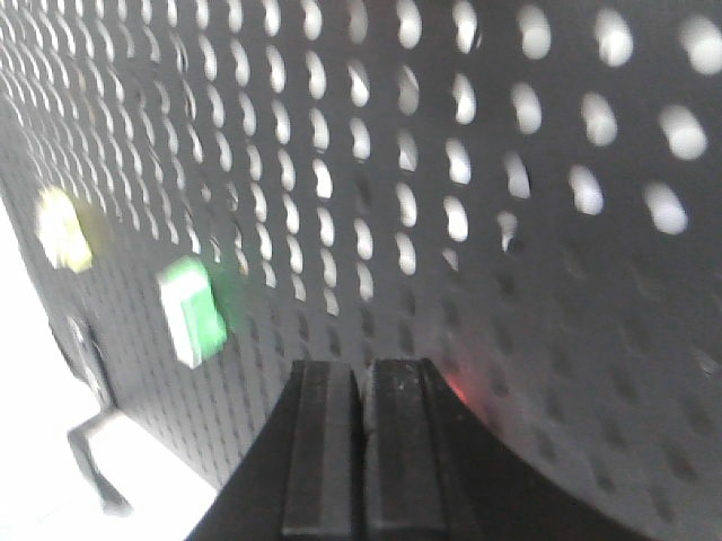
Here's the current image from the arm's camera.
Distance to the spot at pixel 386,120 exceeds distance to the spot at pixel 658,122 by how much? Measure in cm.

4.2

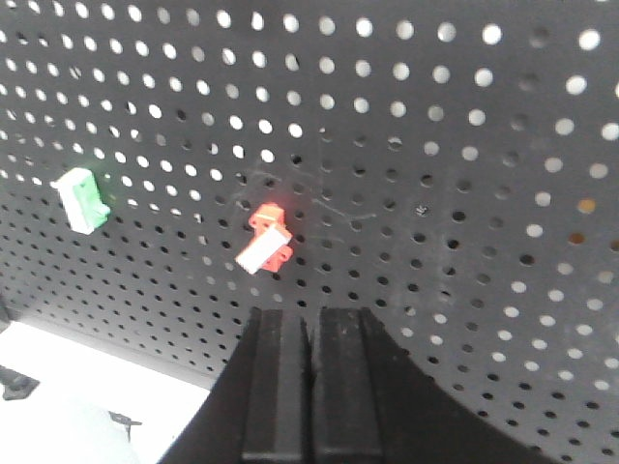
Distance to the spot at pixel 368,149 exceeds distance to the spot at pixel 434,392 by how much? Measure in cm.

14.3

